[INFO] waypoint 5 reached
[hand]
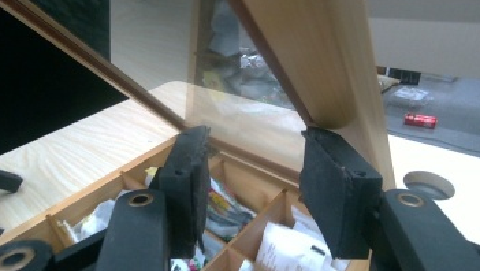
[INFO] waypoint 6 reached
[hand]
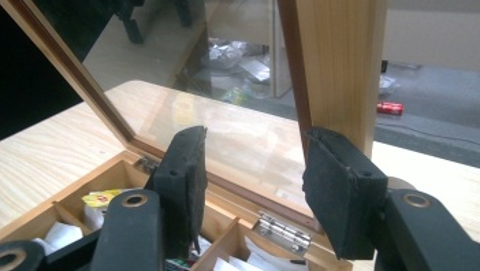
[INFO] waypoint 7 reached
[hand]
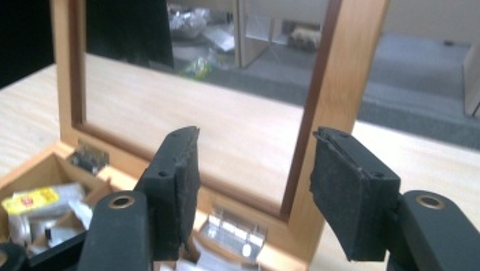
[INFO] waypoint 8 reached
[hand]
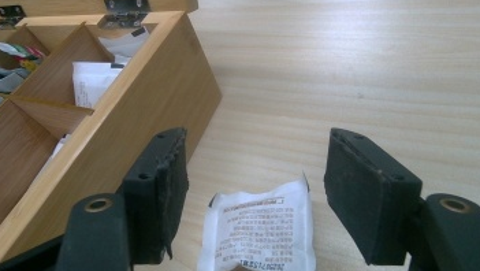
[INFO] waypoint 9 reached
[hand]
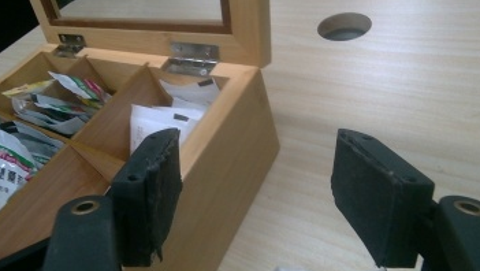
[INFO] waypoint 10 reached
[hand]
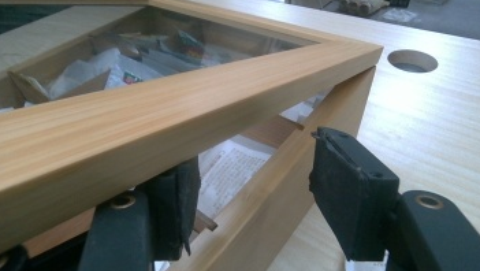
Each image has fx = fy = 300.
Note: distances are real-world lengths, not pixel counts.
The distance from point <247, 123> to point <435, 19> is 205.0 centimeters.
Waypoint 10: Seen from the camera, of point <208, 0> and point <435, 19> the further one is point <435, 19>.
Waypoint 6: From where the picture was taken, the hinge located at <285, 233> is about 20.3 centimeters away.
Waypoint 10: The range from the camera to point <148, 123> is 7.0 centimeters.
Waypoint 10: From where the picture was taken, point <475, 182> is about 21.5 centimeters away.
